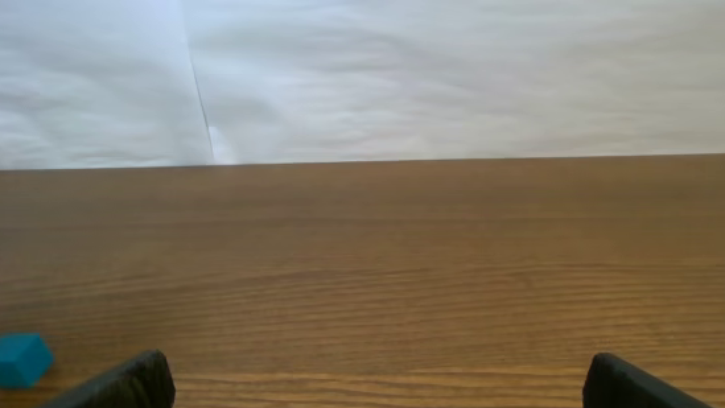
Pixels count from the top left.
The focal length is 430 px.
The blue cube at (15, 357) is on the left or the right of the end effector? left
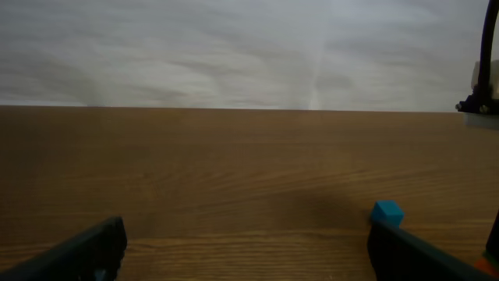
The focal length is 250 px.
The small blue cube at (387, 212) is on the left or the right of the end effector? right
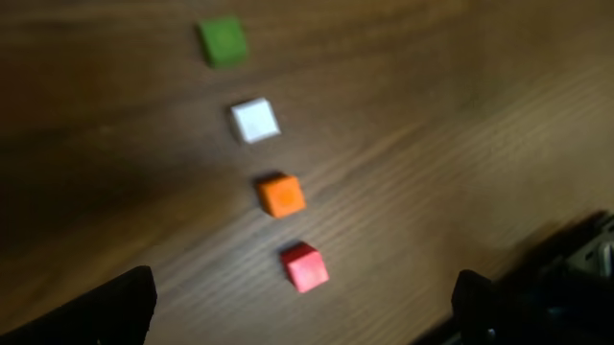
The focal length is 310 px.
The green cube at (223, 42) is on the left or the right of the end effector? left
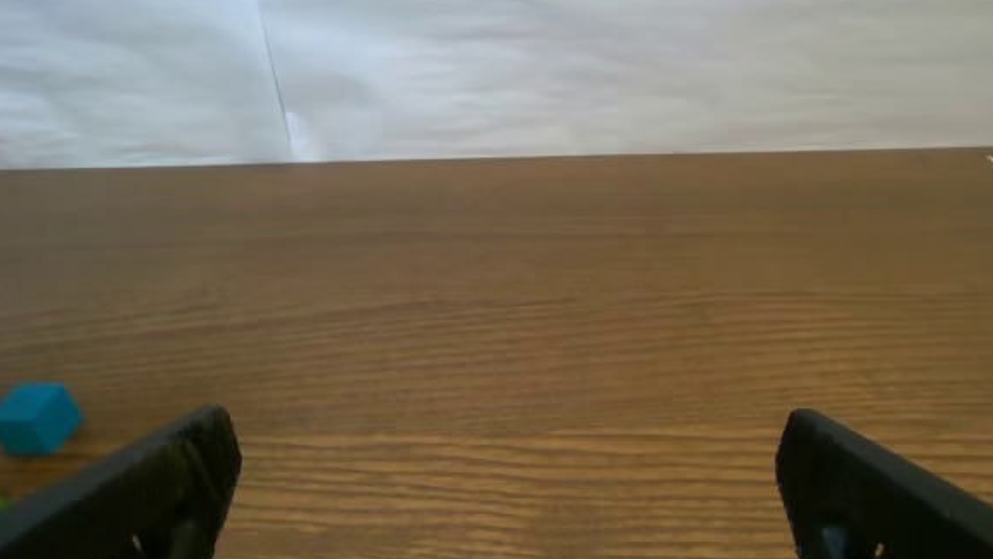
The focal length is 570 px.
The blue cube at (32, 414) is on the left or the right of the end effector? left
